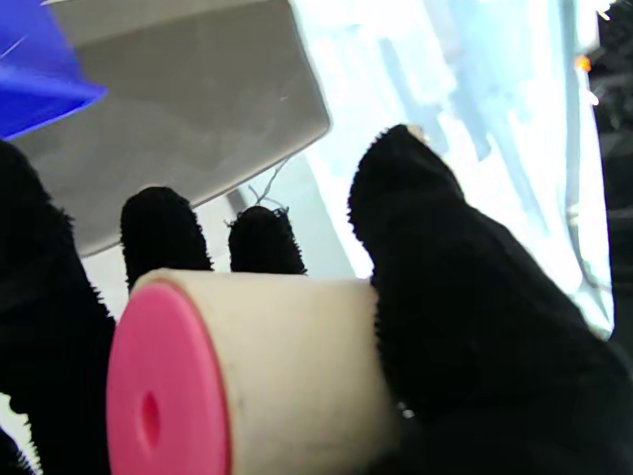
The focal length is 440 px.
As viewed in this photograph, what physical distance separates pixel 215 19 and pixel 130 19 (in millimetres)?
96

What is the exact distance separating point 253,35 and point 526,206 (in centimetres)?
66.6

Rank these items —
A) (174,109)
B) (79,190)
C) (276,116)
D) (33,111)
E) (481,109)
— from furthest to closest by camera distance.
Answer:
(481,109) → (276,116) → (174,109) → (79,190) → (33,111)

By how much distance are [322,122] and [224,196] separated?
6.57 inches

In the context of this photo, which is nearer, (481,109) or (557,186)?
(481,109)

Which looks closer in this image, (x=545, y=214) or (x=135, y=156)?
(x=135, y=156)

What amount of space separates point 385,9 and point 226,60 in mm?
303

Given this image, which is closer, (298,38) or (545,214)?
(298,38)

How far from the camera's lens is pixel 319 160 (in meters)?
0.542

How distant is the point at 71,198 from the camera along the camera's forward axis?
0.363 meters

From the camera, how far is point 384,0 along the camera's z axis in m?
0.660

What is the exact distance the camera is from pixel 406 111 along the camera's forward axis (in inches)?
25.92

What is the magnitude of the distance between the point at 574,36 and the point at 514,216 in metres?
0.374

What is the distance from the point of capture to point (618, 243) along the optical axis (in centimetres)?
357.4

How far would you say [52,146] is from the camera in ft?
1.158

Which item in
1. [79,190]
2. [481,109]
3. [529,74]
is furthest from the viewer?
[529,74]

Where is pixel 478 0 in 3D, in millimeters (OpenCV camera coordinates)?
(293, -436, 874)

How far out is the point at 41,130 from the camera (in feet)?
1.138

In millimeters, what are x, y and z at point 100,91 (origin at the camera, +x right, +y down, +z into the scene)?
(-143, -97, 278)

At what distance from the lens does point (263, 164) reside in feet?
1.614

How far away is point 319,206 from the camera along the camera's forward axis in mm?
540

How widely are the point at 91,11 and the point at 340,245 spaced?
36.1 cm

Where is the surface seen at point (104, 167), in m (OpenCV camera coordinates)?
(-0.193, -0.064, 0.380)
